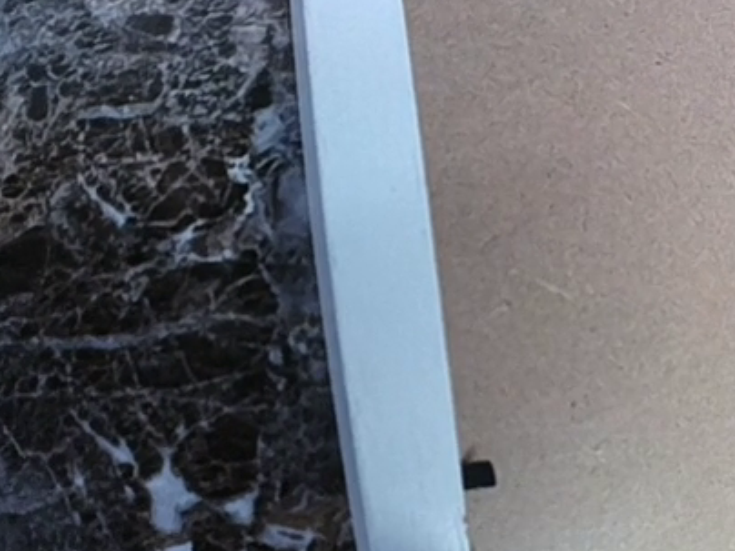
### Please tell me the depth of the point at (592, 37) as seen from the camera.
That's 0.104 m.

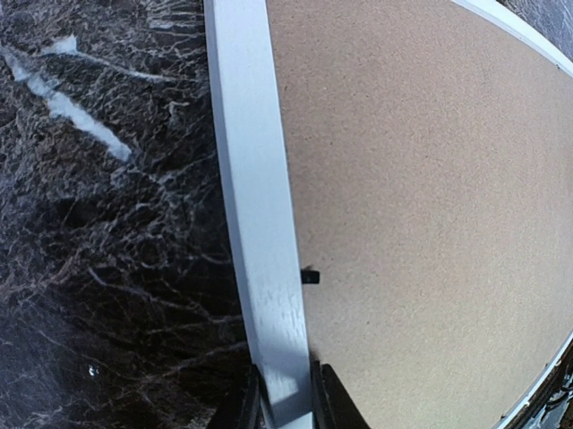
### Please tell me the depth of the point at (415, 312) as seen from the camera.
That's 0.111 m.

